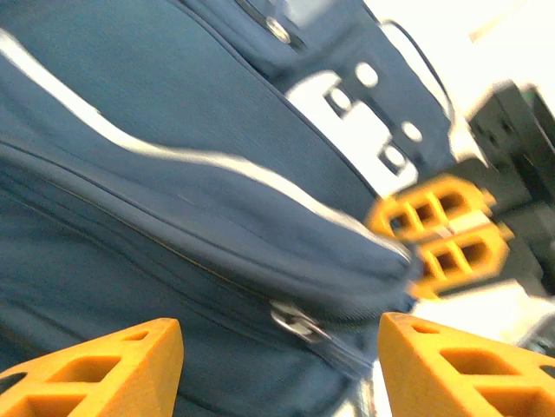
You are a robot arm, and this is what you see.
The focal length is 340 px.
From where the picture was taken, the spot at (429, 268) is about 13.6 cm away.
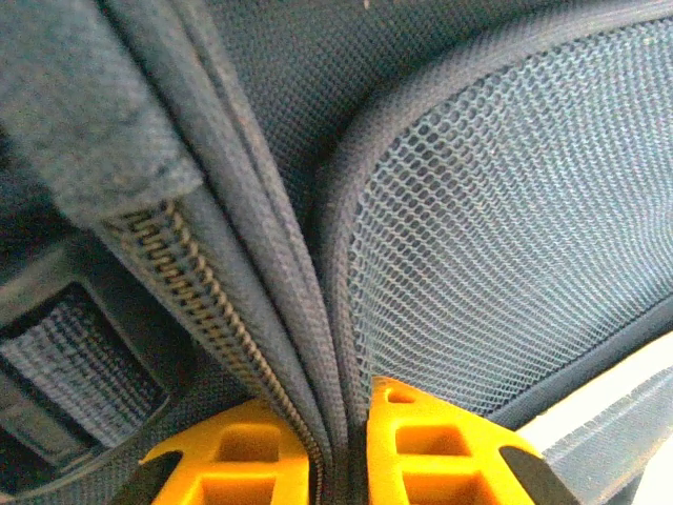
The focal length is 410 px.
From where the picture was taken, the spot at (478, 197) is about 8.5 cm away.
